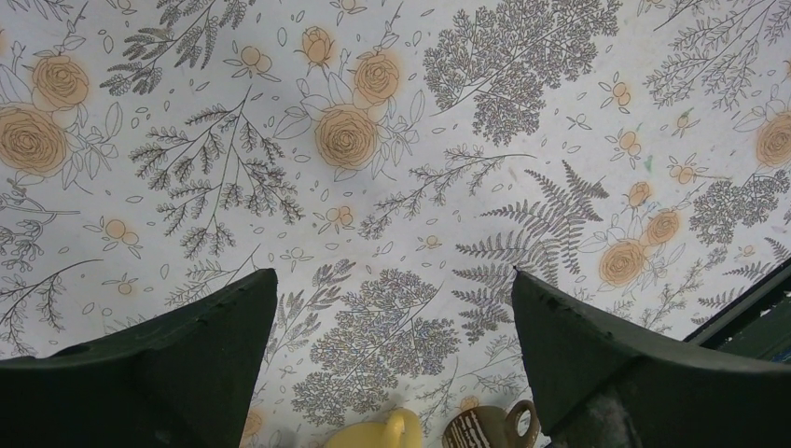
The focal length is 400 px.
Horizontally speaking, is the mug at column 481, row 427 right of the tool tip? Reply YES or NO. YES
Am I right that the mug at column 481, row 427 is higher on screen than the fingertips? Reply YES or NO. NO
